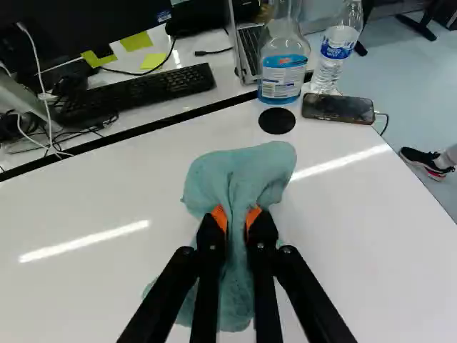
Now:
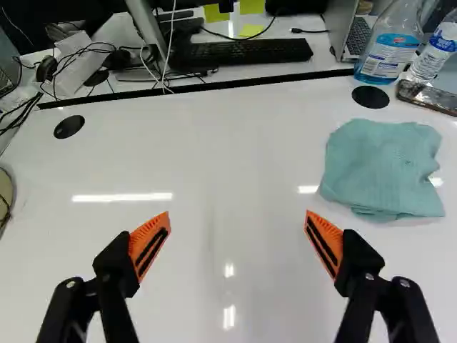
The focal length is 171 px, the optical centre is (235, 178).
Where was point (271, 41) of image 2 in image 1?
[171, 73]
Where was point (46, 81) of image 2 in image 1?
out of view
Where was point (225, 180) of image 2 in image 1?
[126, 264]
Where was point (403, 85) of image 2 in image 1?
[306, 100]
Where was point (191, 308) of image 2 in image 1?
out of view
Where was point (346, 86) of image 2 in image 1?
[252, 112]
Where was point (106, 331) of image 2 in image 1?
on the gripper
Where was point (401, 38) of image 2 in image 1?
[286, 58]
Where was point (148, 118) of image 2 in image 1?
[40, 197]
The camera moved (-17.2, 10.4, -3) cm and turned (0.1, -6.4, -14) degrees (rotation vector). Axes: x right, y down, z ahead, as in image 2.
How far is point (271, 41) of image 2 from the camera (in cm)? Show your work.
Same point in image 1: (171, 73)
Lens distortion: small
With the camera's turn undone = (171, 73) rotated by (-0.1, 6.4, 14) degrees = (218, 66)
Parallax in x = 218 - 271 = -53 px
Pixels from centre = 218 - 235 = -17 px
Depth = (focal length × move right - pixels from centre × move ahead) / parallax = (171 × (-17.2) - (-17) × (-3)) / (-53) = (-2941.2 - 51) / (-53) = -2992.2 / (-53) = 56.5 cm
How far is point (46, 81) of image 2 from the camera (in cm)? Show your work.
Same point in image 1: out of view, so can't triangulate
Depth ≈ 50.2 cm
